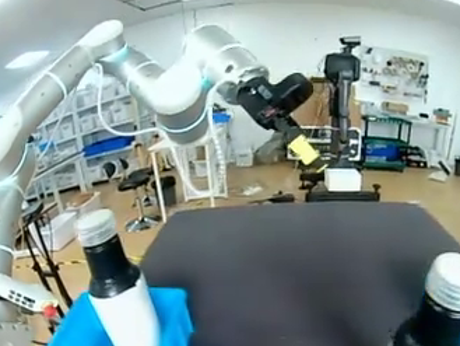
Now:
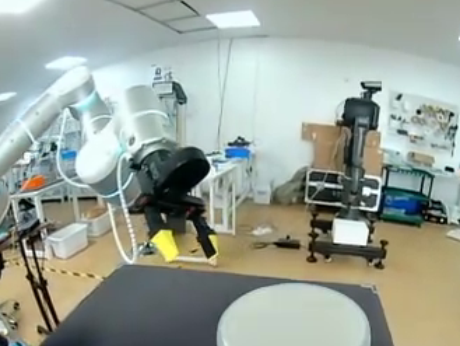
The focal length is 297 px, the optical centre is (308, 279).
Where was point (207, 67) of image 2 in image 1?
[174, 41]
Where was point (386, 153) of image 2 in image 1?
[362, 104]
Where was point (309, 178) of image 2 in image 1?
hidden
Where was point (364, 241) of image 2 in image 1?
[357, 187]
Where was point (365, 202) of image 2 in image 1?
[350, 152]
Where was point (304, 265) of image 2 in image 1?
hidden
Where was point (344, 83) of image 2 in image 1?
[314, 42]
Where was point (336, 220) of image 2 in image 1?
[327, 170]
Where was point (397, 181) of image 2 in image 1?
[376, 130]
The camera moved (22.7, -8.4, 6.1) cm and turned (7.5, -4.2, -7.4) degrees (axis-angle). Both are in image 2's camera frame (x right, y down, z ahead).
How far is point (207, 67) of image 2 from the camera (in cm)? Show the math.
Match in image 1: (174, 41)
Lens distortion: too large to triangulate
Depth by eye: about 334.1 cm
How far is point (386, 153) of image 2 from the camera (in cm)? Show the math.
Match in image 1: (362, 104)
Lens distortion: too large to triangulate
Depth by eye: about 392.7 cm
